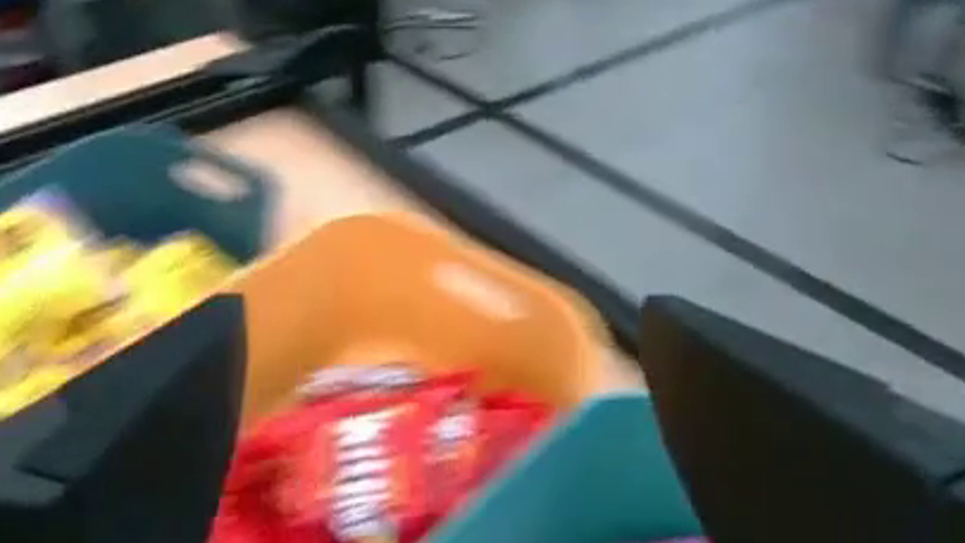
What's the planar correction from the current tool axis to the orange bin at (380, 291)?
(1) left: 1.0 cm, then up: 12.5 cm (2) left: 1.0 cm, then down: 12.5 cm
2
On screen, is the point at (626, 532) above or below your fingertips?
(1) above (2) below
2
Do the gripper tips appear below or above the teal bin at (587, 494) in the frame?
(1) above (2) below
1
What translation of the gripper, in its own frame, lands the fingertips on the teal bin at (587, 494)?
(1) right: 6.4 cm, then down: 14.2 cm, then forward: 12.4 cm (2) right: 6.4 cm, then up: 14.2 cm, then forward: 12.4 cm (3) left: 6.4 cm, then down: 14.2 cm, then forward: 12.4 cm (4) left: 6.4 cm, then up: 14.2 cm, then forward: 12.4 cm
1
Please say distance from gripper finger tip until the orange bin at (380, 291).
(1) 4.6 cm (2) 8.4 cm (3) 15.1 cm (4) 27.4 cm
4
